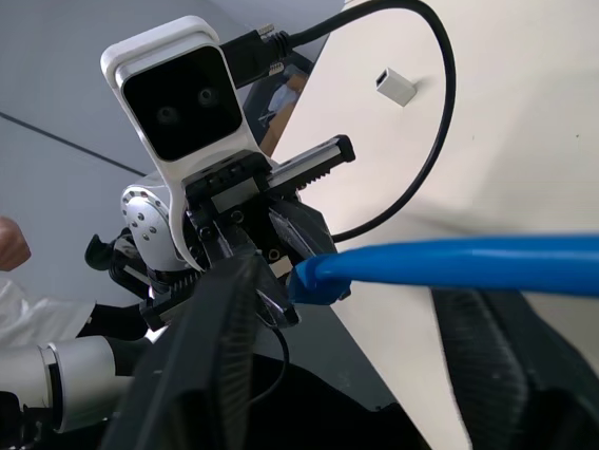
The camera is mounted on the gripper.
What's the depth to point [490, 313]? approximately 7 centimeters
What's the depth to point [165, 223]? approximately 26 centimeters
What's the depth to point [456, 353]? approximately 8 centimeters
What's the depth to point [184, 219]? approximately 19 centimeters
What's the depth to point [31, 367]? approximately 31 centimeters
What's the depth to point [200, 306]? approximately 8 centimeters
